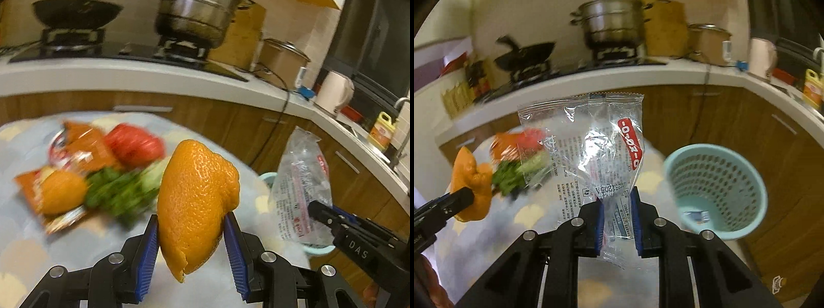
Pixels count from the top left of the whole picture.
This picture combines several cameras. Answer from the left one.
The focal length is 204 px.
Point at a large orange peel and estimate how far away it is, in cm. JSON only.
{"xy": [196, 201], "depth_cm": 10.5}
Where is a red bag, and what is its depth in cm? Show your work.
Position in the image: (134, 144)
Edges: (115, 158), (152, 133)
Size in pixels = √((152 - 115)² + (158 - 133)²) = 45 px
Actual size ≈ 6.1 cm
Distance from the camera = focal length × actual size / size in pixels = 204 × 6.1 / 45 = 27.7 cm
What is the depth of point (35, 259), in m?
0.148
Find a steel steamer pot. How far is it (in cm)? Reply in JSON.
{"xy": [196, 15], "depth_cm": 53.2}
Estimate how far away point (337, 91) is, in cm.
79.3
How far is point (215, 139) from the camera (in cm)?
64.1
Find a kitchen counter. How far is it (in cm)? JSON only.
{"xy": [127, 75], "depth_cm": 37.7}
